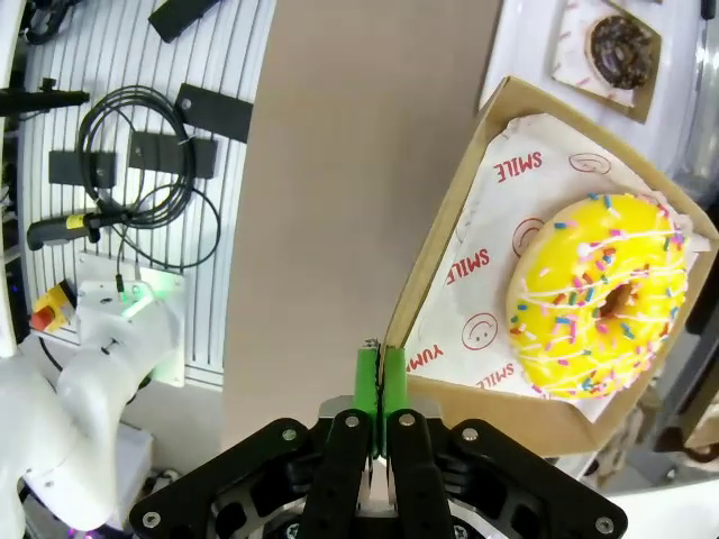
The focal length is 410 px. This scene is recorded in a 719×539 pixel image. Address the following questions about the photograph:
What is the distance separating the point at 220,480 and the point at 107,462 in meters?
0.51

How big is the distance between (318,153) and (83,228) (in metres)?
0.45

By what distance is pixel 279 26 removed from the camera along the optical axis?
1.269 feet

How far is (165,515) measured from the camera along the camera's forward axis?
0.238 ft

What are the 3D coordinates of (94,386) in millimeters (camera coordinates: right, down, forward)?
(-361, 146, 456)

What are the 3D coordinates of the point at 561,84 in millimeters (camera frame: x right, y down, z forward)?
(229, -223, 393)

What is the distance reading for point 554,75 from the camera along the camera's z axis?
388mm

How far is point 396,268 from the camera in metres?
0.49

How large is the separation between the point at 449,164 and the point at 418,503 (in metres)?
0.42

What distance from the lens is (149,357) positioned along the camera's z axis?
59.6cm

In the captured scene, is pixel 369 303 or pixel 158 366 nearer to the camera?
pixel 369 303

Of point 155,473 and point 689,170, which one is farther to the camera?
point 155,473

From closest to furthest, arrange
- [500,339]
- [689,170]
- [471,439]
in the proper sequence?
[471,439] < [500,339] < [689,170]

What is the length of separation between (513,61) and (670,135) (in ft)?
0.80

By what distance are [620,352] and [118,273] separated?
0.69 metres

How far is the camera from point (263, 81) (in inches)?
16.16

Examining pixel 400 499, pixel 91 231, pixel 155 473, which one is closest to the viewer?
pixel 400 499

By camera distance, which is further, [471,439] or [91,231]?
[91,231]

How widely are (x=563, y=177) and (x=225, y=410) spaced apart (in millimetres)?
572

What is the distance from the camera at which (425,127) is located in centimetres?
43.0

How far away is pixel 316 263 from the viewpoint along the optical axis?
1.609 feet

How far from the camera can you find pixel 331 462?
0.09 m

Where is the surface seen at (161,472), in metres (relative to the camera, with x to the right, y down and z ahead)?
(-1.113, 1.073, 1.897)
